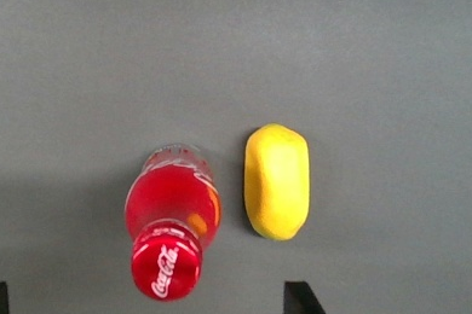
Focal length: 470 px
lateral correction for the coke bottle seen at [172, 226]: 10 millimeters right
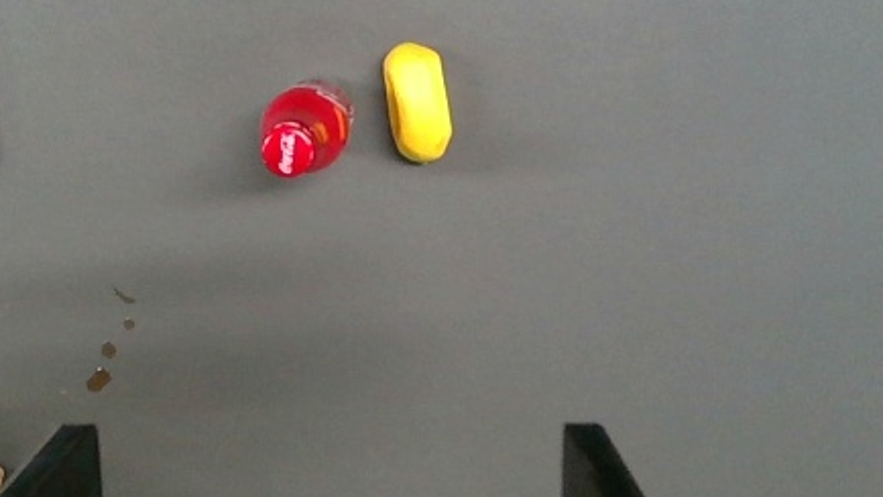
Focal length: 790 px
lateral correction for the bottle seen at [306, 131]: 25 millimeters left
